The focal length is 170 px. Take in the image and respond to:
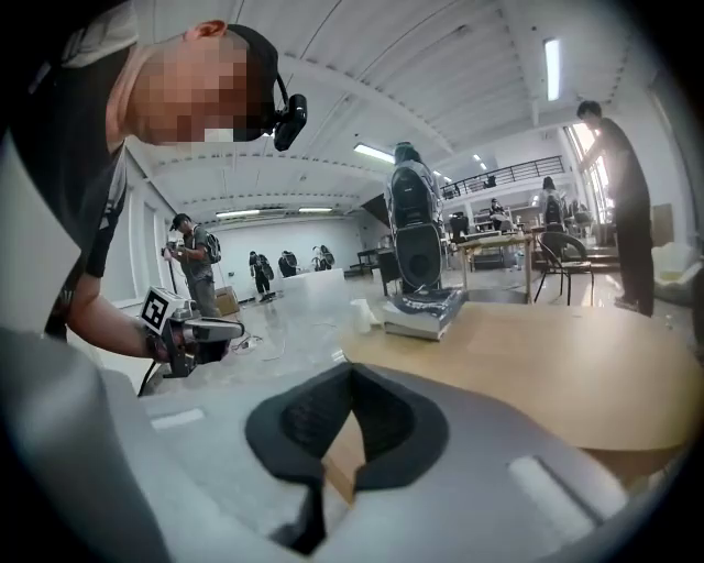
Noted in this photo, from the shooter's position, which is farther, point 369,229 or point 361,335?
point 369,229

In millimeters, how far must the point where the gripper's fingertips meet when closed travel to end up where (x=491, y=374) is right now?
320

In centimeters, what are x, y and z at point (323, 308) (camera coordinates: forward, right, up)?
(262.5, -47.5, -44.3)

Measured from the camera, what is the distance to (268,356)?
1337 mm

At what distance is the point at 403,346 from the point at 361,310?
0.171 metres

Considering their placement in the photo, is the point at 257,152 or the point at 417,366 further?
the point at 257,152

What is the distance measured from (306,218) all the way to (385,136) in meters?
3.226

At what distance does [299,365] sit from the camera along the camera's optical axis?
1.163 metres

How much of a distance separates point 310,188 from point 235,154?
248.9 cm

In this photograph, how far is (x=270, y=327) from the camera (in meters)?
2.163

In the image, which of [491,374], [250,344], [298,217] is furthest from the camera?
[298,217]

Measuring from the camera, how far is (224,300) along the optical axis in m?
3.435

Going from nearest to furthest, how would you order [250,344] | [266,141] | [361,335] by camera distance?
[361,335], [250,344], [266,141]

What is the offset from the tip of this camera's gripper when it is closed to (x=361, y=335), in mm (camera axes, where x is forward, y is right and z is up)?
(404, 32, -121)

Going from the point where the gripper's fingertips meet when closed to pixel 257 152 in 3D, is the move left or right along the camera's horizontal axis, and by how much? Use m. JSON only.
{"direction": "left", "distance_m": 1.719}

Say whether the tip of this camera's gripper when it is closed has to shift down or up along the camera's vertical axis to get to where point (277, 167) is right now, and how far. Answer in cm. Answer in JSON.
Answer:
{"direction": "up", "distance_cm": 246.4}

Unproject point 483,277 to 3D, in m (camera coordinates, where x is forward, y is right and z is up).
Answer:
(2.470, 2.274, 0.059)

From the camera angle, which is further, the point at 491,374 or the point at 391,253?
the point at 391,253

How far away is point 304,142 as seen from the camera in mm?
2388

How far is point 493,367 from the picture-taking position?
246 mm

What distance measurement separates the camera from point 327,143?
8.367ft

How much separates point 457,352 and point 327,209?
203.59 inches

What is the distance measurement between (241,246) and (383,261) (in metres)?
4.306

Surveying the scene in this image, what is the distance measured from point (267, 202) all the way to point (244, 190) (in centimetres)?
77.9

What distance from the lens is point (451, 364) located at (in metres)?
0.298

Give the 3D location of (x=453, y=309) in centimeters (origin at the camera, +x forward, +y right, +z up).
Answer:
(42.2, 28.2, -8.0)

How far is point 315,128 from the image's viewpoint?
2086 mm
